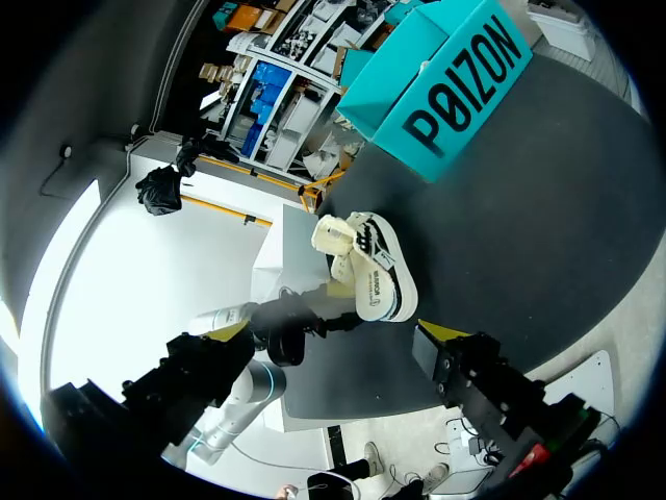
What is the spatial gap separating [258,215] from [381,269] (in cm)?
201.7

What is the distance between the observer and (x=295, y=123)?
2.007 meters

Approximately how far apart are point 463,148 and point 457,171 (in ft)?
0.160

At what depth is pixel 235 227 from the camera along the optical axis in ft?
6.452

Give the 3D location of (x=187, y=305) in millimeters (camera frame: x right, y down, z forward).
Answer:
(-1164, 455, 1400)

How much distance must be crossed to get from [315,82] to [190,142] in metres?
1.368

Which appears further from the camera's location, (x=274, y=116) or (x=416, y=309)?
(x=274, y=116)

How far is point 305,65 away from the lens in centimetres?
152.6

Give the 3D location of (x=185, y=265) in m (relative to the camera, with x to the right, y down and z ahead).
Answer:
(-1.268, 0.145, 1.540)

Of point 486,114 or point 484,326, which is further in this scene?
point 486,114

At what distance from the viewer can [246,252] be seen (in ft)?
6.284

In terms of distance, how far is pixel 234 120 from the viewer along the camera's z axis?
2035 millimetres

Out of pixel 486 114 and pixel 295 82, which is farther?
pixel 295 82

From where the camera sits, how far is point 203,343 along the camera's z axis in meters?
0.078

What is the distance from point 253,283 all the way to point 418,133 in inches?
32.01

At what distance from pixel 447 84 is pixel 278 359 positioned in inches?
19.26

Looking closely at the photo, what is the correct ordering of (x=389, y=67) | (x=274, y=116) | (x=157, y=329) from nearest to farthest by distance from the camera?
(x=389, y=67), (x=157, y=329), (x=274, y=116)

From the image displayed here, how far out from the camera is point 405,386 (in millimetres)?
299

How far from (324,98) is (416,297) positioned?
7.362 ft

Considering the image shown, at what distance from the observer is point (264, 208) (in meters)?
2.195

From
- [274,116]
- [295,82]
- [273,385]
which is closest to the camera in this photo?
[273,385]

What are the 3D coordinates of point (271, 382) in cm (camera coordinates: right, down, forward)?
(-12.3, 25.7, 34.7)

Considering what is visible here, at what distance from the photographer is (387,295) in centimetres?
33.1
